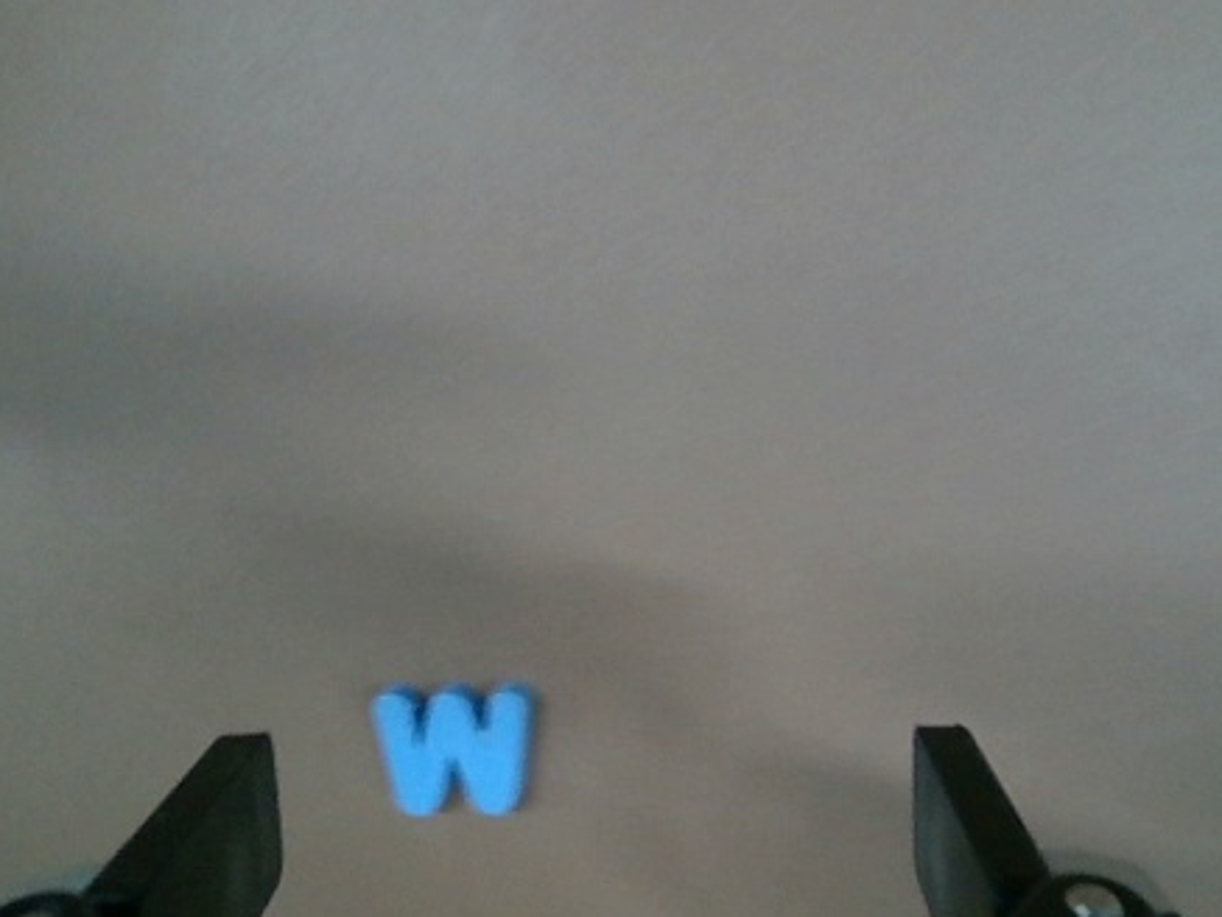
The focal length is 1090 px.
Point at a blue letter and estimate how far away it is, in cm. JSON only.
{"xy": [434, 739], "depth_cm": 27.0}
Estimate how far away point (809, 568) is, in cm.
26.5
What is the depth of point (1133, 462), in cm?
25.5
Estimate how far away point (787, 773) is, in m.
0.268
